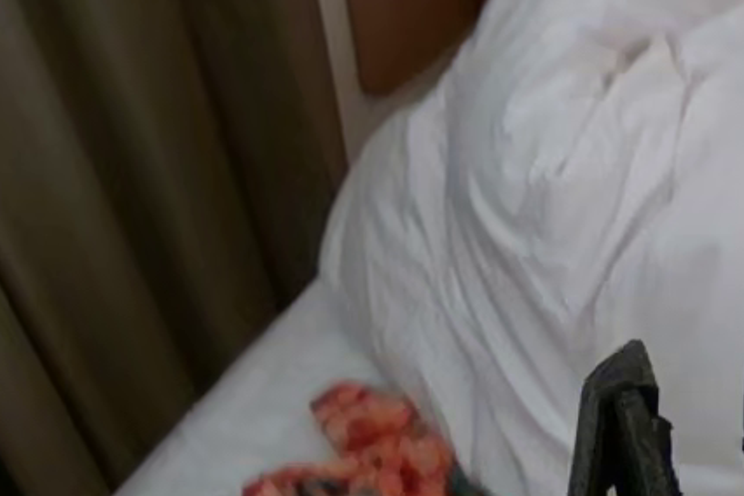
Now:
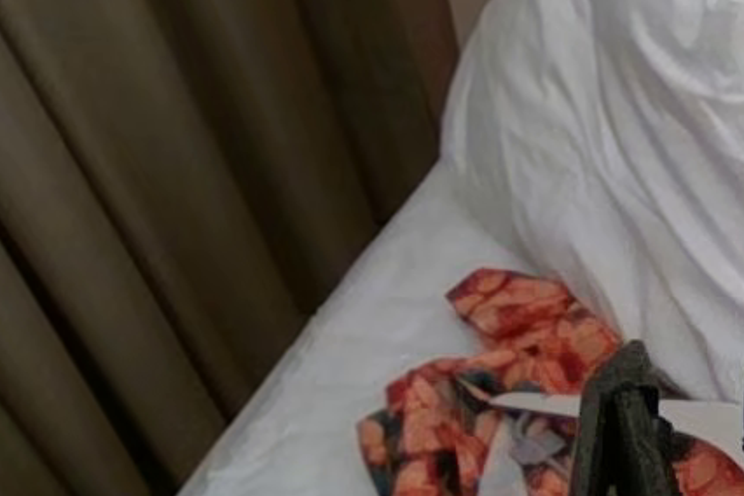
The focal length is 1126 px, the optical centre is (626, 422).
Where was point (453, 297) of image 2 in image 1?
[314, 406]
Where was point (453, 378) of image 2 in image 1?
[299, 485]
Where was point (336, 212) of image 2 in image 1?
[235, 303]
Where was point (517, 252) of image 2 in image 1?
[375, 368]
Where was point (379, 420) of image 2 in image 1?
out of view
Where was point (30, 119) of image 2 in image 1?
out of view
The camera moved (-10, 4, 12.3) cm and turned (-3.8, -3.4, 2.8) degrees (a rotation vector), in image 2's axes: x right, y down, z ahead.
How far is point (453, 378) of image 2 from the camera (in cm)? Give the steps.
Match in image 1: (299, 485)
Lens distortion: small
Corrected for the turn = (299, 485) rotated by (3.8, 3.4, -2.8) degrees = (372, 424)
Parallax in x = 372 − 453 = -81 px
Pixels from centre = 372 − 626 = -254 px
Depth = (focal length × move right − pixels from centre × move ahead) / parallax = (1126 × (-10) − (-254) × 12.3) / (-81) = (-11260 − (-3124.2)) / (-81) = -8135.8 / (-81) = 100.4 cm
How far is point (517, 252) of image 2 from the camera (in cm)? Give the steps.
Match in image 1: (375, 368)
Lens distortion: small
Corrected for the turn = (375, 368) rotated by (3.8, 3.4, -2.8) degrees = (439, 305)
Parallax in x = 439 − 517 = -78 px
Pixels from centre = 439 − 626 = -187 px
Depth = (focal length × move right − pixels from centre × move ahead) / parallax = (1126 × (-10) − (-187) × 12.3) / (-78) = (-11260 − (-2300.1)) / (-78) = -8959.9 / (-78) = 114.9 cm
